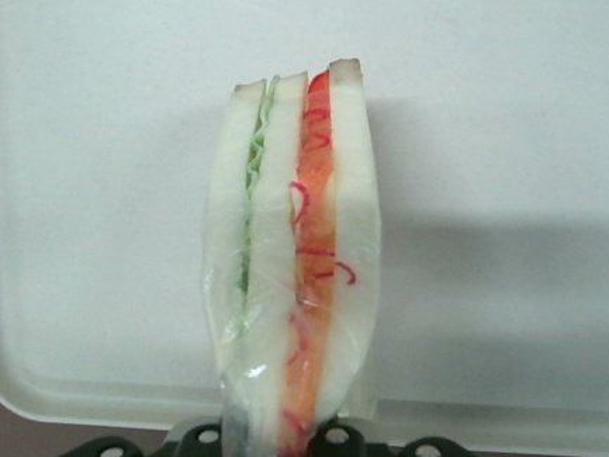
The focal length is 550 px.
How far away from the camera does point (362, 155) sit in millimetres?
149

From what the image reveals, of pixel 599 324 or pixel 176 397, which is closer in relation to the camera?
pixel 599 324

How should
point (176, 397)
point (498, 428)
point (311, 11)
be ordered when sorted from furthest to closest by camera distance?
point (176, 397), point (498, 428), point (311, 11)

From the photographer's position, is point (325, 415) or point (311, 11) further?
point (311, 11)

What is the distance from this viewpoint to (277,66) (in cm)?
24.2

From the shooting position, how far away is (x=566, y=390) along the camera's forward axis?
10.04 inches

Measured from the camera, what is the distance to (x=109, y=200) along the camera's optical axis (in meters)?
0.265

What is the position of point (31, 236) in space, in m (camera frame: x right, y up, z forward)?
(-0.134, -0.004, 0.274)

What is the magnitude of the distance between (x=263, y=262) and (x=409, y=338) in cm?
14.6

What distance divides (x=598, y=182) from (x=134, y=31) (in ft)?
0.715

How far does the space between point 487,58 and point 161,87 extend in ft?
0.479

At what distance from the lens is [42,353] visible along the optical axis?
28.7 centimetres

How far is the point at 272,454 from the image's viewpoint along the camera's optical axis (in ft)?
0.383

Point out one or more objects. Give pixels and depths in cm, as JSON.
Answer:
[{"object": "tray", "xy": [608, 85], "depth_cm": 22.5}, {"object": "sandwich", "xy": [293, 269], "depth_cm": 13.4}]

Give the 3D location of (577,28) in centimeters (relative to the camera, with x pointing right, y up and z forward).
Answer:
(11.5, 8.4, 22.3)

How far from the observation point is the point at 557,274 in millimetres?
244

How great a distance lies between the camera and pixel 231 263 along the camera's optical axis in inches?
5.33

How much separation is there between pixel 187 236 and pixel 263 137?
0.394 feet
